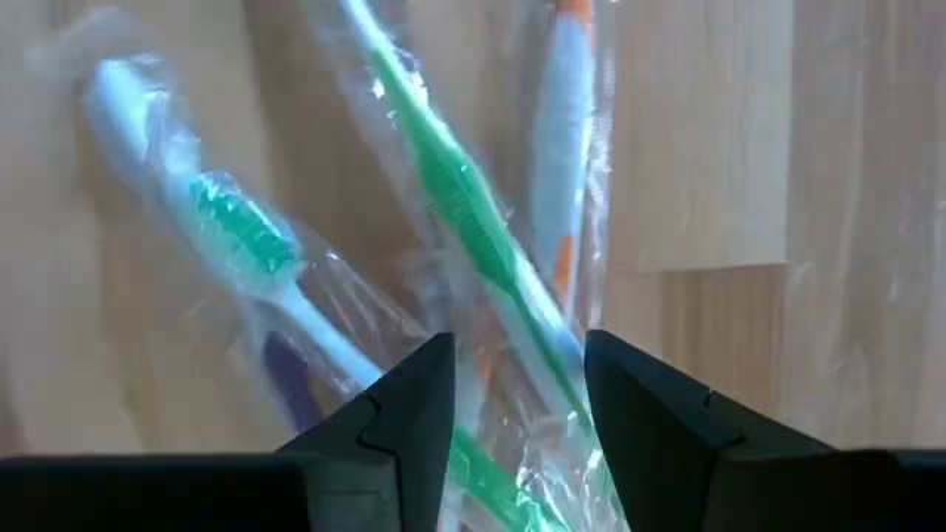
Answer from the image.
how far forward must the claw go to be level with the green-handled toothbrush at column 470, row 209
Answer in centimetres. Round it.
2
Does the end effector need a leftward or rightward shift to align with the green-handled toothbrush at column 470, row 209?
left
